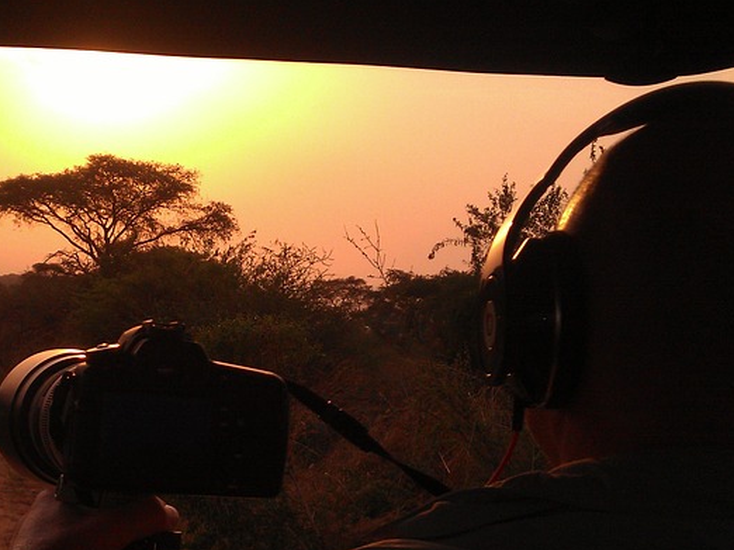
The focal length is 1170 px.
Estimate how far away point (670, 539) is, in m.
0.520
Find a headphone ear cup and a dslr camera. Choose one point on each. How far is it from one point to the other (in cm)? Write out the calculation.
Headphone ear cup: at (544, 321), depth ≈ 65.3 cm
Dslr camera: at (145, 419), depth ≈ 66.3 cm
Offset in the image plane ≈ 23.0 cm
Depth offset = 66.3 − 65.3 = 1.0 cm
Total distance = √(offset in the image plane² + depth offset²) = √(23.0² + 1.0²) = 23.0 cm
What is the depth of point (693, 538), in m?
0.521
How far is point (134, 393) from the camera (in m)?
0.660
